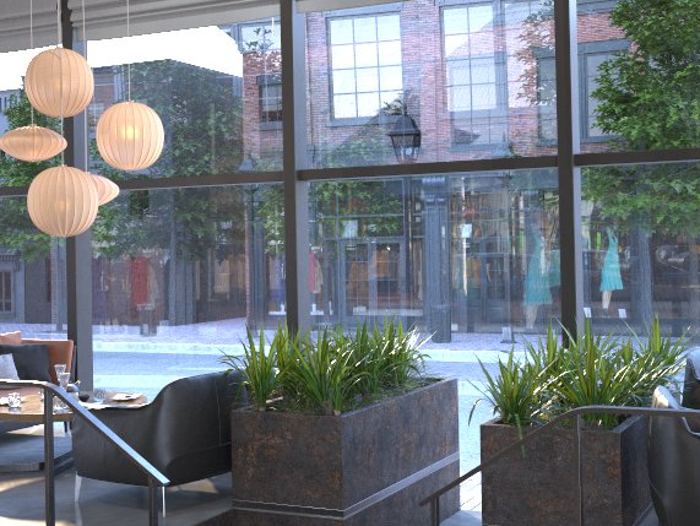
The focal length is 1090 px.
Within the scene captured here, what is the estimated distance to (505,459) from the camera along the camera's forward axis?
5.48 metres

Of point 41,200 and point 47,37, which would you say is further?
point 47,37

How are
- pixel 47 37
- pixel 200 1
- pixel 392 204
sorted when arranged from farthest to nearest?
pixel 392 204
pixel 47 37
pixel 200 1

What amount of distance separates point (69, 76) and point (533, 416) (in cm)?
385

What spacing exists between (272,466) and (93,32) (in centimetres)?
444

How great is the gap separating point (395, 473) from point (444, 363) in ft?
45.1

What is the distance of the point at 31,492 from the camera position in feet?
21.8

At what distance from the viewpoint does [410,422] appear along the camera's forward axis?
22.1 feet

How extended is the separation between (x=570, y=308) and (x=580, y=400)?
1763 millimetres

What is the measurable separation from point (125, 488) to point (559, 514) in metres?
2.74

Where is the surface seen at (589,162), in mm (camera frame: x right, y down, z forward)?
(1567, -660, 7136)

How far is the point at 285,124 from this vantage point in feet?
26.4

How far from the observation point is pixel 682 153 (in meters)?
6.88

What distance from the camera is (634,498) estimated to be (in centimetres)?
551

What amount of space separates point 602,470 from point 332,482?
1.46 metres

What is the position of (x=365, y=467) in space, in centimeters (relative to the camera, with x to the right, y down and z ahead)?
(9, 115, 613)

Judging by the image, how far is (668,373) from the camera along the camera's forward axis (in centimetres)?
659

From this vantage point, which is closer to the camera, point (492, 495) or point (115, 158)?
point (492, 495)

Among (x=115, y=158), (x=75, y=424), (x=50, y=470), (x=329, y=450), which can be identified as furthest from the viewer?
(x=115, y=158)

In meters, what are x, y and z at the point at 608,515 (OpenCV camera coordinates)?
(1.24, 1.21, 5.26)

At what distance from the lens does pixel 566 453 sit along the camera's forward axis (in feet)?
17.5

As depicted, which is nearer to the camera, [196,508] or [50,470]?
[50,470]

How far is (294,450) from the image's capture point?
599cm
